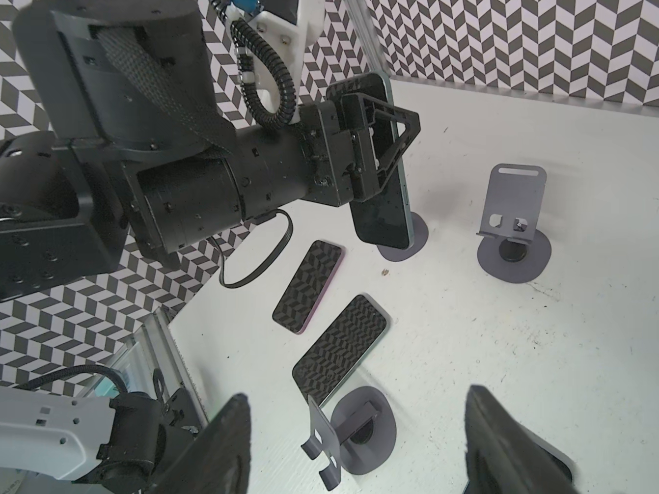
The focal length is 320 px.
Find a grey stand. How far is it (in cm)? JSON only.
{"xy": [354, 437], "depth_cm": 38.0}
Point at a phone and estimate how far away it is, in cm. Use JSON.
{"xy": [318, 265], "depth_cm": 54.7}
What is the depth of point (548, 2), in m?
0.460
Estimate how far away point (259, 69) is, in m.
0.208
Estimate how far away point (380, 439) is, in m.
0.374
